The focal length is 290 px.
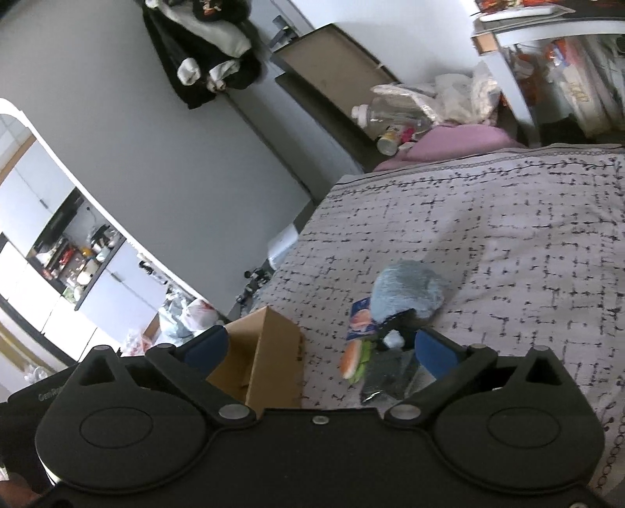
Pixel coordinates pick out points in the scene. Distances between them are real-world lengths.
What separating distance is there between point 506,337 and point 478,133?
45.0 centimetres

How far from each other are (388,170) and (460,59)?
49.2 cm

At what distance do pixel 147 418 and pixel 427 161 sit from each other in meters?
0.672

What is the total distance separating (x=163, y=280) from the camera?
1.540m

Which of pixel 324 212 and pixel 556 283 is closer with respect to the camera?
pixel 556 283

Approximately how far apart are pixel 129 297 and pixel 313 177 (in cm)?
184.3

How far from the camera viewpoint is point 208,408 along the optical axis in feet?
0.182

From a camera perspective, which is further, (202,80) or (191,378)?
(202,80)

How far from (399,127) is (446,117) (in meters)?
0.182

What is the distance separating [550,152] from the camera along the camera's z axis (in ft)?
1.132

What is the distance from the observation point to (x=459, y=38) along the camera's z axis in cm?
61.8

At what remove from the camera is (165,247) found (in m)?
1.276

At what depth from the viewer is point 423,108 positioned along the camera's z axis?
60.9 centimetres

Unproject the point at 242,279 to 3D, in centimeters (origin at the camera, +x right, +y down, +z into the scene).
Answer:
(-42.7, 12.1, 155.7)

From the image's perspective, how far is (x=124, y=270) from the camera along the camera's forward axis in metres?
2.064

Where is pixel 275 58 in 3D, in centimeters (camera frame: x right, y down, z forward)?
(-12.8, -56.6, 68.1)

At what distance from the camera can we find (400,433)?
0.049m

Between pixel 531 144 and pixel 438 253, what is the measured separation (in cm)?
47.1

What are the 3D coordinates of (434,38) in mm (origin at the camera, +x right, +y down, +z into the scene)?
(355, -684, 666)

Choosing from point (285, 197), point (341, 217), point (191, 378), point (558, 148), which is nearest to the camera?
point (191, 378)

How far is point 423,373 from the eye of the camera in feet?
0.969

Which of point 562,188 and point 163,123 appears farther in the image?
point 163,123

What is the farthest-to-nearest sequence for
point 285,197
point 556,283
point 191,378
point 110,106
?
point 285,197 > point 110,106 > point 556,283 > point 191,378
